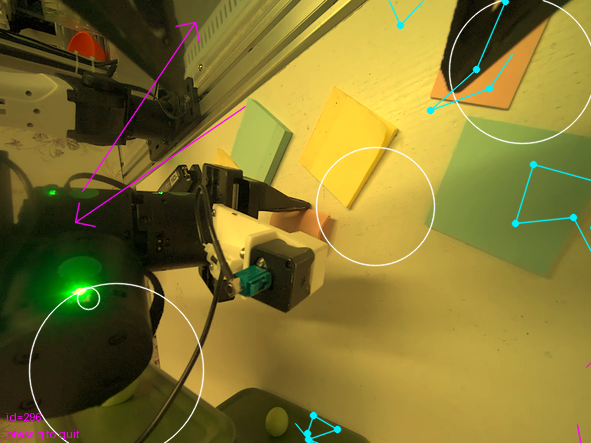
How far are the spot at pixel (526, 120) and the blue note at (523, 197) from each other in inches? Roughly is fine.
Roughly 2 inches

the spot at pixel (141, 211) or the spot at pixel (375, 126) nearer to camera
The spot at pixel (141, 211)

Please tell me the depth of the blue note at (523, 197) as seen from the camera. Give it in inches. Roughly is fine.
Roughly 6 inches

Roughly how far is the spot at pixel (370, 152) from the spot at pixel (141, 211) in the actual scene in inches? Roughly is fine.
Roughly 7 inches

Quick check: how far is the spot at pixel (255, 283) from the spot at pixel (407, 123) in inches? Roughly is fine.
Roughly 6 inches

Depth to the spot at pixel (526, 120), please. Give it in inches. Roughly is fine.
Roughly 6 inches

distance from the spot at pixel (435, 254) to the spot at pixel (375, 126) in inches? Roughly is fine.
Roughly 4 inches

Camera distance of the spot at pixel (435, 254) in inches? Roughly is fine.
Roughly 8 inches

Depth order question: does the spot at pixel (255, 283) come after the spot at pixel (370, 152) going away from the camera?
No

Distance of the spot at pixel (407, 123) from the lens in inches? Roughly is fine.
Roughly 8 inches

